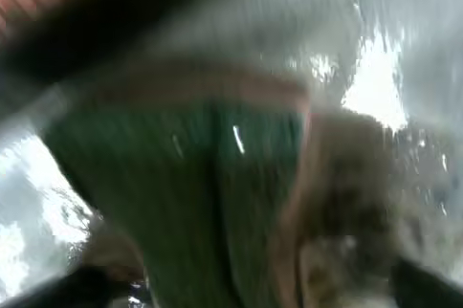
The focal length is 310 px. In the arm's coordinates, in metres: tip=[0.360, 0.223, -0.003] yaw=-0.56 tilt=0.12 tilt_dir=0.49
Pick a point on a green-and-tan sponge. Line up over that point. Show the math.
Green-and-tan sponge: at (212, 201)
Spot straight below the gripper: (248, 273)
Gap right in the image ≈ -0.010 m
Gap up in the image ≈ 0.027 m
Image right, in the arm's axes = (cos(yaw), sin(yaw)) = (cos(-0.56), sin(-0.56)) = (0.847, -0.531)
Image up, in the arm's axes = (-sin(yaw), cos(yaw)) = (0.531, 0.847)
Move = gap right × image right + gap up × image up = -0.010 × (0.847, -0.531) + 0.027 × (0.531, 0.847) = (0.006, 0.028) m
New position = tip + move = (0.360, 0.223) + (0.006, 0.028) = (0.366, 0.251) m
Distance to move = √(0.006² + 0.028²) = 0.029 m
Lined up before the move (within 0.02 m)? 0.029 ≥ 0.02, so no
